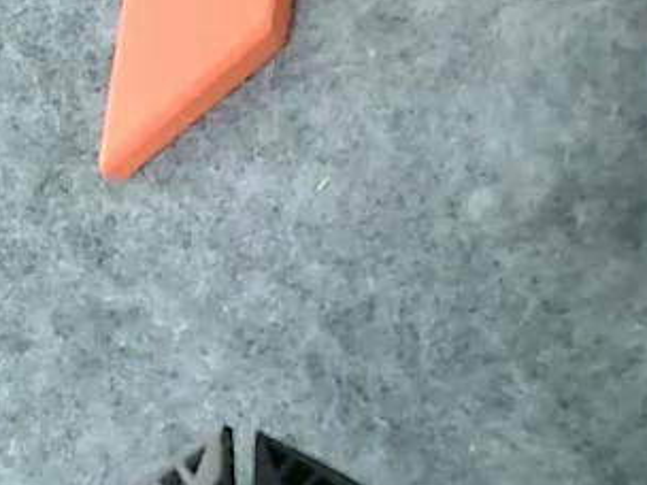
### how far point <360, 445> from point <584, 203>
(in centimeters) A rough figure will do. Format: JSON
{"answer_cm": 5}

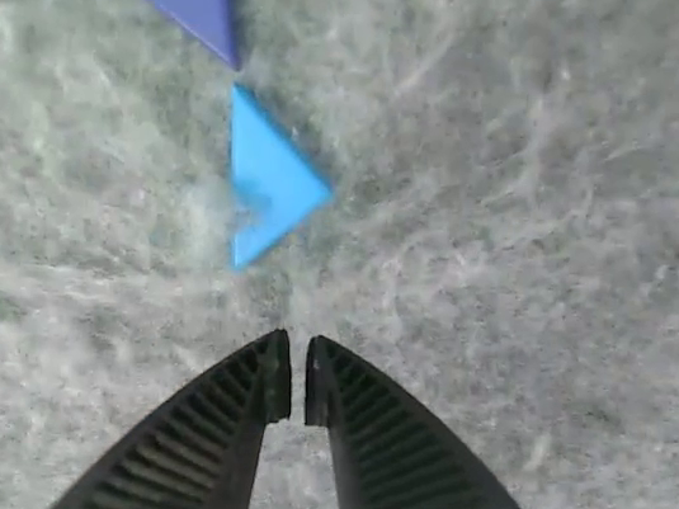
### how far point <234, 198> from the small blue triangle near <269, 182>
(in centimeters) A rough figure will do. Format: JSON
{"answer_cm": 1}

